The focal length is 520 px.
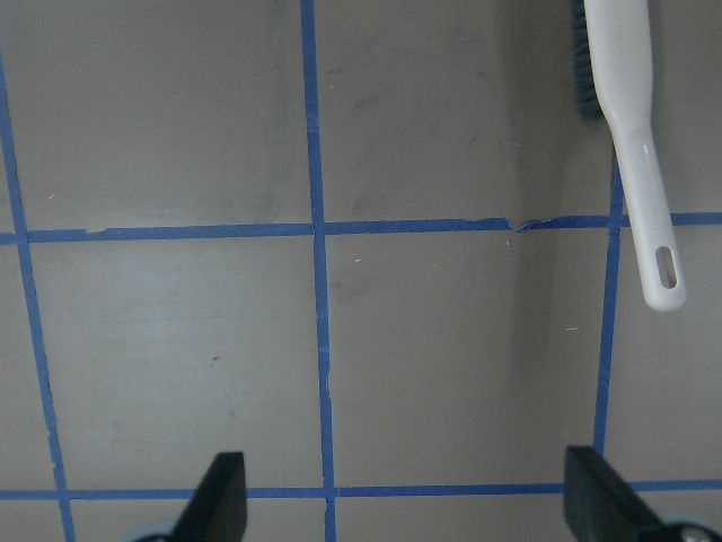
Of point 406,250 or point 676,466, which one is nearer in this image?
point 406,250

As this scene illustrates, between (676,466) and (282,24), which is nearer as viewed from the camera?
(282,24)

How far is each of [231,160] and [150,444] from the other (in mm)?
262

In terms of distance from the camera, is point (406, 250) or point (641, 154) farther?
point (406, 250)

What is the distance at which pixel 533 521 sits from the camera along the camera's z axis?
0.475m

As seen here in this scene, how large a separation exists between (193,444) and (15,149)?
284 mm

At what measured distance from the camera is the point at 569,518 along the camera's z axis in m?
0.143

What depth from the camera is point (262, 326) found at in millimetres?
440

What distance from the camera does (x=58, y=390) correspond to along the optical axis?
45.7 centimetres

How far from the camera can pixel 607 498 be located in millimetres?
119

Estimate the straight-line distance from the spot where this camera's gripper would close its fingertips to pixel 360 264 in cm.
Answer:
27.4

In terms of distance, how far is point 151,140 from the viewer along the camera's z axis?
409 mm

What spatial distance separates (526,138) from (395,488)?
1.049 feet

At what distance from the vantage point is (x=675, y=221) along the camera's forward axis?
0.414 m

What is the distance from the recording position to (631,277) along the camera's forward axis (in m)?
0.424

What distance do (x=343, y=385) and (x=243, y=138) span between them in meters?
0.220

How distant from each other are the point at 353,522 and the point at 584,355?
255 millimetres

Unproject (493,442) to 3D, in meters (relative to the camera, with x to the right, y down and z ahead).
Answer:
(0.115, 0.148, 0.459)

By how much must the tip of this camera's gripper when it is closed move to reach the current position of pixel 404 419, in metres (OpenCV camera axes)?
(0.024, 0.070, 0.296)

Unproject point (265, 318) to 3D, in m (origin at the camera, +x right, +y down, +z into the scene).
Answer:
(-0.081, 0.039, 0.439)

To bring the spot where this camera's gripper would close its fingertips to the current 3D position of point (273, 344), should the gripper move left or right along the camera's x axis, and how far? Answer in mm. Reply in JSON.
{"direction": "left", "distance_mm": 88}

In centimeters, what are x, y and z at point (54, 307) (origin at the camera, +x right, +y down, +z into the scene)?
(-25.9, 2.9, 44.0)

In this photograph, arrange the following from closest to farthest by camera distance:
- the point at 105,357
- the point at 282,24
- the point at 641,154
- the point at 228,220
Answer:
the point at 641,154 < the point at 282,24 < the point at 228,220 < the point at 105,357

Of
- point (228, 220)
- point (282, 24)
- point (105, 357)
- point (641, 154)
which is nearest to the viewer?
point (641, 154)

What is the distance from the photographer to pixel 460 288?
430 millimetres

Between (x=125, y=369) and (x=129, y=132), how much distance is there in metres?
0.199

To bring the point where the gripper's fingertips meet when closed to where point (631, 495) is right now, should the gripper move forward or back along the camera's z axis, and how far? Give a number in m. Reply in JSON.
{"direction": "back", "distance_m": 0.042}
